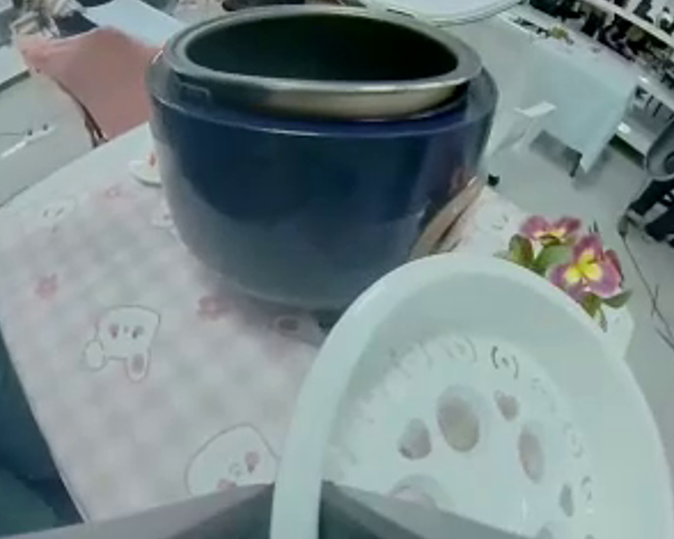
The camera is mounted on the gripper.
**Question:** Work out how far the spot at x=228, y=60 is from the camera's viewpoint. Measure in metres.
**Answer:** 0.302 m

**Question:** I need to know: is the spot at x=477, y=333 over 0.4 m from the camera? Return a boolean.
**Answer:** False

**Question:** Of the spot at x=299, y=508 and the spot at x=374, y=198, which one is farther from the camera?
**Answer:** The spot at x=374, y=198

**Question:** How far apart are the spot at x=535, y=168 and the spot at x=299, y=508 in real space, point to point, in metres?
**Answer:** 2.743 m

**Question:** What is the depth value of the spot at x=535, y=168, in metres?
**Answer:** 2.297 m

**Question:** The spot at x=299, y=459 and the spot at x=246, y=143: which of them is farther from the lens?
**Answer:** The spot at x=246, y=143

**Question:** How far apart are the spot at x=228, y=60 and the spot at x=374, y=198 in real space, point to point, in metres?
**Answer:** 0.216 m

